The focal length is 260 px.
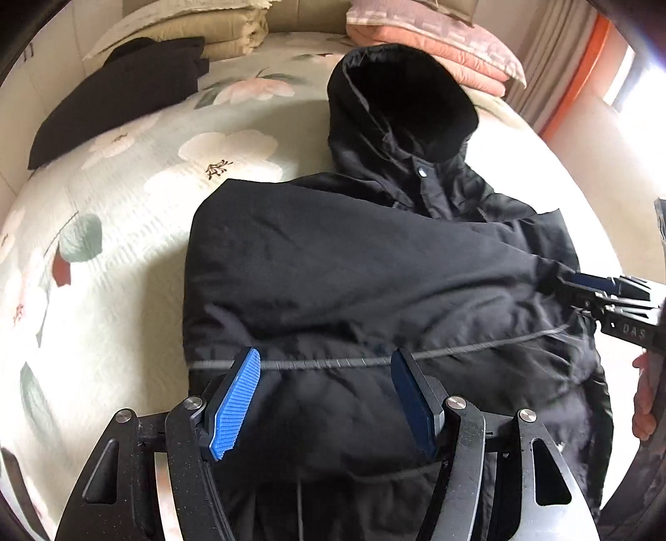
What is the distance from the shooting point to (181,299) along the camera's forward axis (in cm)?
21.1

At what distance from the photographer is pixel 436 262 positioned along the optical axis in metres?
0.184

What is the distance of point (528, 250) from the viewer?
234mm

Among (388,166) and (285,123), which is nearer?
(388,166)

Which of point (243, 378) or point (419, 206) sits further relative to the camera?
point (419, 206)

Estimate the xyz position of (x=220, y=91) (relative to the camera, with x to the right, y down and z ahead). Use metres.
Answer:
(-0.238, -0.417, 0.410)

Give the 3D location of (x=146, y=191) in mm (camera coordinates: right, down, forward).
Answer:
(-248, -123, 267)

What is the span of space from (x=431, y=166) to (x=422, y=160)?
0.015m

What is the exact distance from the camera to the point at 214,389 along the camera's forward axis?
8.1 cm

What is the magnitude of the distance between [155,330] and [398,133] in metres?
0.399

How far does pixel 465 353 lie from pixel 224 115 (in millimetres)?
490

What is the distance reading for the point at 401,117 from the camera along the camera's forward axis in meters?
0.339

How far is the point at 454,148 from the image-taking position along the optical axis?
291 millimetres

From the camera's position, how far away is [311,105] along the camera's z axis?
0.390 metres

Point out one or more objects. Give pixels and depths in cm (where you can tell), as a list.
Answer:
- thin reflective strip [341,363]
- floral bedspread [124,217]: 24.6 cm

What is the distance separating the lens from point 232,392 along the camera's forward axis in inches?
3.17

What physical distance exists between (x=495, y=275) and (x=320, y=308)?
158mm

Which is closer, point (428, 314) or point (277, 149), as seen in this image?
point (428, 314)
